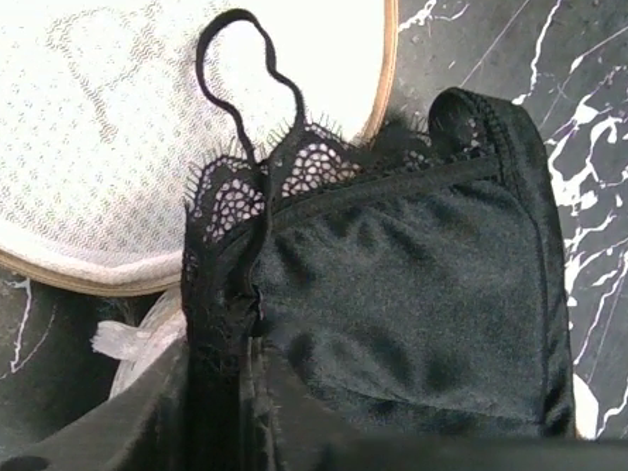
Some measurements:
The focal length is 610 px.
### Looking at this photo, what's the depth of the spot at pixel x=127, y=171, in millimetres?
188 mm, roughly.

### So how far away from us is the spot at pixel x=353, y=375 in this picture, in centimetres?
Looks like 17 cm.

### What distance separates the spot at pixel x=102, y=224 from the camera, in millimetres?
The depth is 186 mm.

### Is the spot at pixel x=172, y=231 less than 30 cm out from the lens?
Yes

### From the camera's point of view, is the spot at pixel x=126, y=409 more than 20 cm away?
No

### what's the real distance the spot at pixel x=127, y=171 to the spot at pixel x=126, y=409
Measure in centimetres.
About 11 cm.

